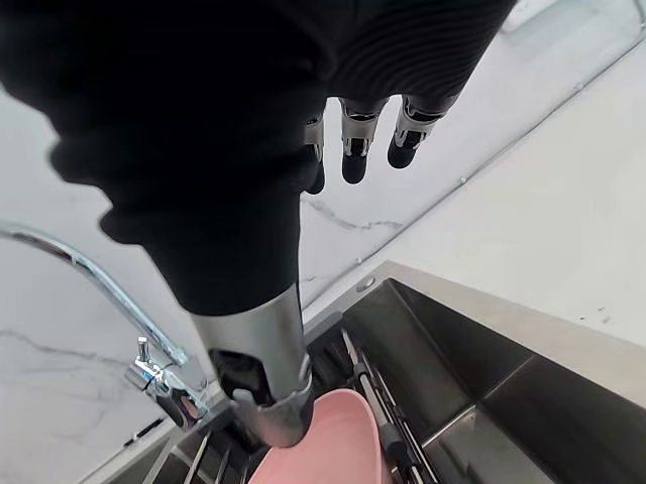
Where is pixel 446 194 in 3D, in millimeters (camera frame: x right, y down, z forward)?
(245, -113, 566)

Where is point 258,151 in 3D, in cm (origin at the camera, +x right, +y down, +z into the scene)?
(-0.9, -1.6, 4.8)

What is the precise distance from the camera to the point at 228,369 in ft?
0.256

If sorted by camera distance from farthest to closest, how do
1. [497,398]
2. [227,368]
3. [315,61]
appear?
[497,398], [227,368], [315,61]

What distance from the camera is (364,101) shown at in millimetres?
88

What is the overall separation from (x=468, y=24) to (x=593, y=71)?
2.454 feet

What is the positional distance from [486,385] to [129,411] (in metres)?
0.609

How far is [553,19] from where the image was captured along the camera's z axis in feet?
1.681

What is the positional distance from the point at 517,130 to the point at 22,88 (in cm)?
68.9

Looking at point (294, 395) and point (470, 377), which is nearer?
point (294, 395)

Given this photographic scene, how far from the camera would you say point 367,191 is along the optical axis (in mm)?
543

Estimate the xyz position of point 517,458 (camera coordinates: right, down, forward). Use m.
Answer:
(0.075, 0.075, 0.112)

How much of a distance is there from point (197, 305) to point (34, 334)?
1.912 feet

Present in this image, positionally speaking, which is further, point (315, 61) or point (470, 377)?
point (470, 377)

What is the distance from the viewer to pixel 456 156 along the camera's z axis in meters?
0.552

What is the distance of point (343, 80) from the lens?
0.076 metres

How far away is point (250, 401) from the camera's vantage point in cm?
8.2

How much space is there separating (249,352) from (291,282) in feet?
0.067

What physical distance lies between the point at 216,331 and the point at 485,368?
0.099 m

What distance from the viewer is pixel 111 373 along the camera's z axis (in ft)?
1.671

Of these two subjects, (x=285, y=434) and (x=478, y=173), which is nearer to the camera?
(x=285, y=434)

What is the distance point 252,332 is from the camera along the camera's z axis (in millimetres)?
72

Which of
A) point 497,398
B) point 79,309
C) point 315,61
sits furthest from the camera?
point 79,309
